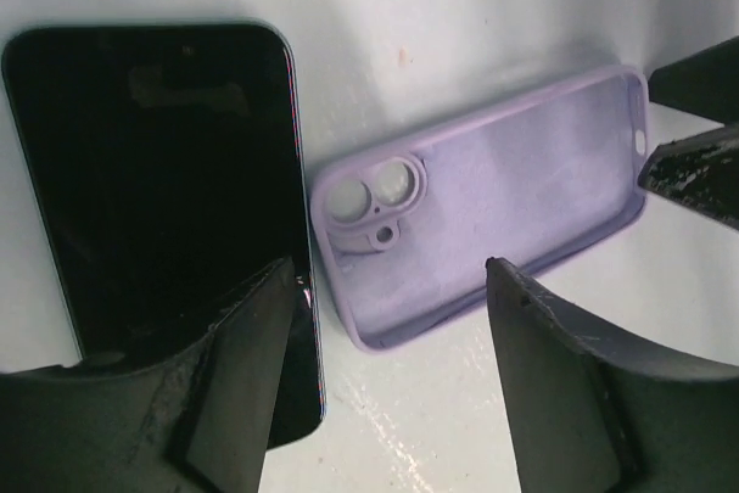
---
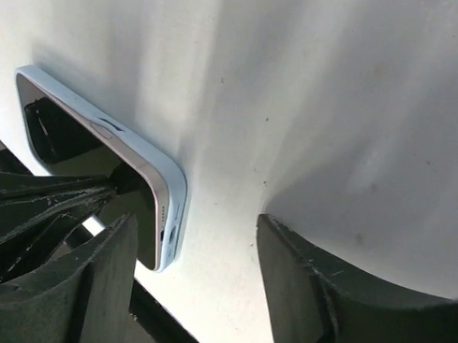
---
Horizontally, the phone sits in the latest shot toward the left.
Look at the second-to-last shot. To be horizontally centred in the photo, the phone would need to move right.
